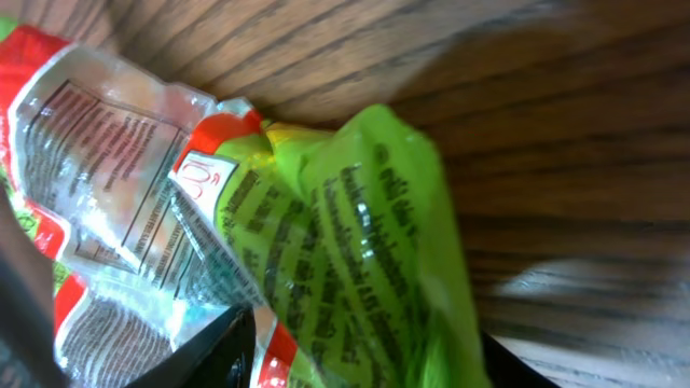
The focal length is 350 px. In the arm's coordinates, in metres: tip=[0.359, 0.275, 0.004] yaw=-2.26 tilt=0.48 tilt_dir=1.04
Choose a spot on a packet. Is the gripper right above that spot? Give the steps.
Packet: pixel (321, 203)
Spot straight below the gripper: (340, 321)
Offset right in the picture ~ -0.003 m
Offset up in the picture ~ 0.039 m
Picture right, in the arm's axes = (cos(yaw), sin(yaw)) = (cos(-2.26), sin(-2.26)) = (-0.636, -0.772)
Picture up, in the arm's axes = (-sin(yaw), cos(yaw)) = (0.772, -0.636)
Move = offset right * picture right + offset up * picture up = -0.003 * (-0.636, -0.772) + 0.039 * (0.772, -0.636) = (0.032, -0.022) m
Target = tip + move = (0.359, 0.275) + (0.032, -0.022) = (0.391, 0.253) m
Length of the move = sqrt(0.032**2 + (-0.022)**2) = 0.039 m
Lined up (within 0.02 m)? 0.039 >= 0.02, so no
